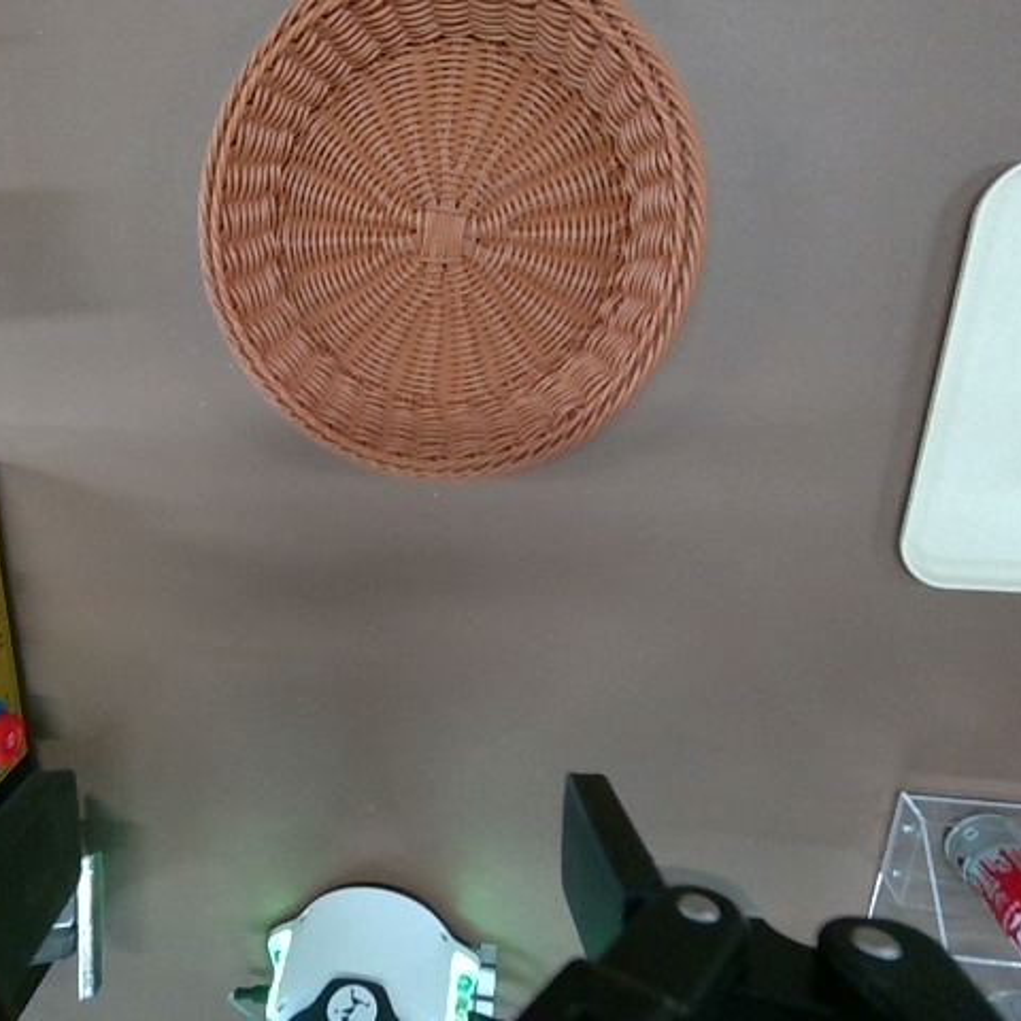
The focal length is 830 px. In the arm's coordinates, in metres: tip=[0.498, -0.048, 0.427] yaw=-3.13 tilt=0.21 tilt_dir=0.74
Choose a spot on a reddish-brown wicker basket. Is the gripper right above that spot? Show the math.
Reddish-brown wicker basket: at (452, 203)
Going straight down, the gripper lands at: (462, 417)
Gap right in the image ≈ -0.008 m
Gap up in the image ≈ 0.133 m
Image right, in the arm's axes = (cos(yaw), sin(yaw)) = (cos(-3.13), sin(-3.13)) = (-1.000, -0.012)
Image up, in the arm's axes = (-sin(yaw), cos(yaw)) = (0.012, -1.000)
Move = gap right × image right + gap up × image up = -0.008 × (-1.000, -0.012) + 0.133 × (0.012, -1.000) = (0.010, -0.133) m
Goal = tip + move = (0.498, -0.048) + (0.010, -0.133) = (0.508, -0.181) m
Length of the move = √(0.010² + (-0.133)²) = 0.133 m
Lined up (within 0.02 m)? 0.133 ≥ 0.02, so no
